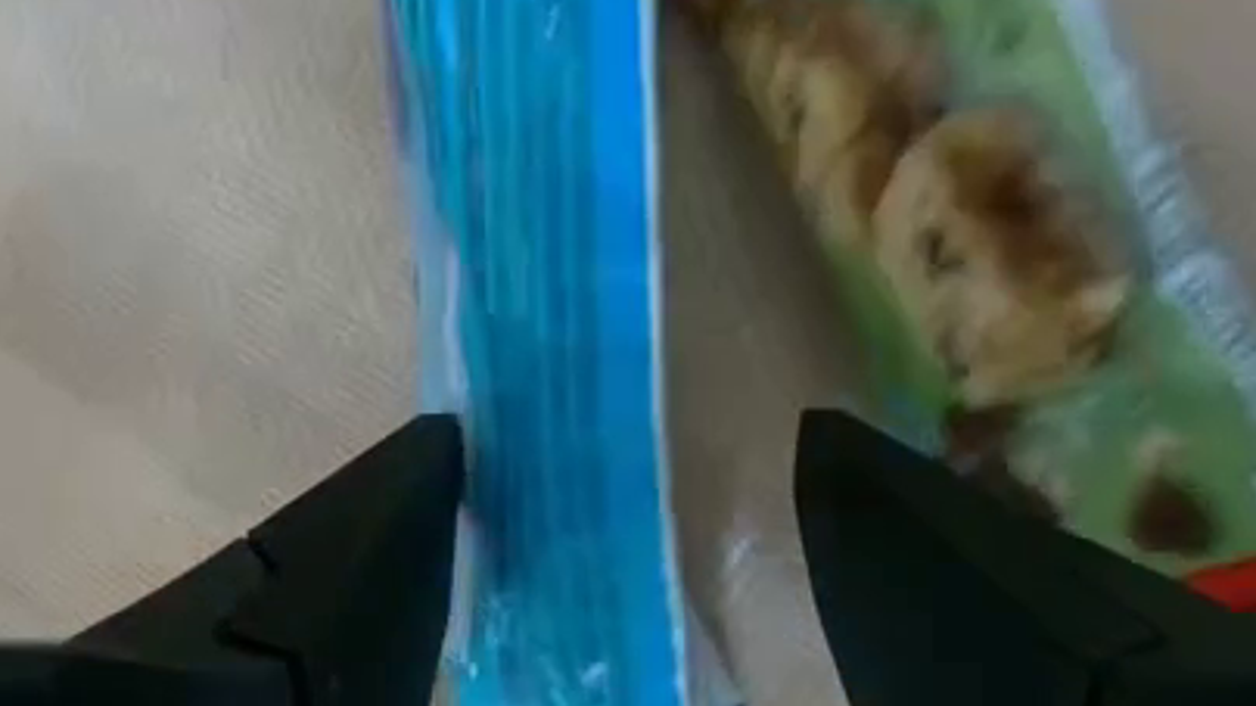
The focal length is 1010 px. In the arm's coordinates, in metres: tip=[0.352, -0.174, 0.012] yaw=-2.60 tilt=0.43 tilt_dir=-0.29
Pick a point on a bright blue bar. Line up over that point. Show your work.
Bright blue bar: pixel (530, 247)
Going straight down, the gripper lands at: (635, 463)
Error right in the picture ≈ -0.008 m
Error up in the picture ≈ 0.024 m
Picture right, in the arm's axes = (cos(yaw), sin(yaw)) = (cos(-2.60), sin(-2.60)) = (-0.857, -0.516)
Picture up, in the arm's axes = (-sin(yaw), cos(yaw)) = (0.516, -0.857)
Move = error right · picture right + error up · picture up = -0.008 · (-0.857, -0.516) + 0.024 · (0.516, -0.857) = (0.019, -0.016) m
New position = tip + move = (0.352, -0.174) + (0.019, -0.016) = (0.371, -0.190) m
Distance to move = √(0.019² + (-0.016)²) = 0.025 m
Lined up already (within 0.02 m)? 0.025 ≥ 0.02, so no
